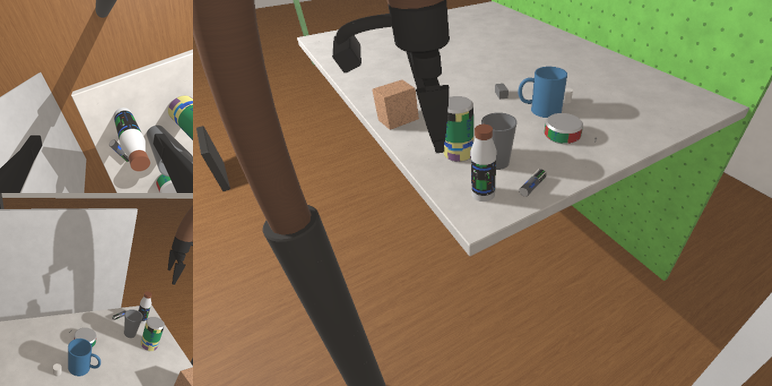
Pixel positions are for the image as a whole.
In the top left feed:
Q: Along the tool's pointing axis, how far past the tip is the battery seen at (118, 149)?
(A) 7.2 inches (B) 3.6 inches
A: A
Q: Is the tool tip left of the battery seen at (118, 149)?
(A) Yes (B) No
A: A
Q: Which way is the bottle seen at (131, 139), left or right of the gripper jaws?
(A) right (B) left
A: A
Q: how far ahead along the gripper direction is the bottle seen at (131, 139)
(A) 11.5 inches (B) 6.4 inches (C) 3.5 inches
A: C
